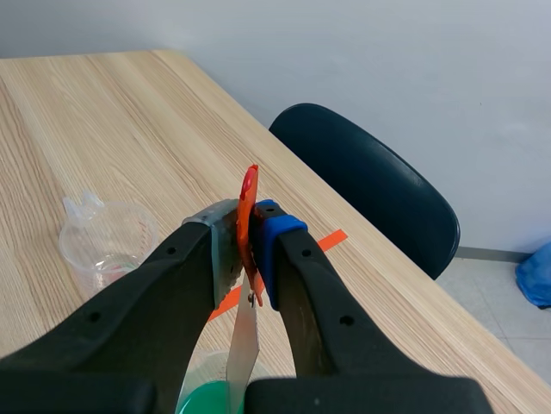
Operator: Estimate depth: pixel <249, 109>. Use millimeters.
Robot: 977 mm
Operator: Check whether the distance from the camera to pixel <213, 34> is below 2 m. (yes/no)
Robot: yes
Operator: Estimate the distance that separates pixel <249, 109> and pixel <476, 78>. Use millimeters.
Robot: 661 mm
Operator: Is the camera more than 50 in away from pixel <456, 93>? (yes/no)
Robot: no
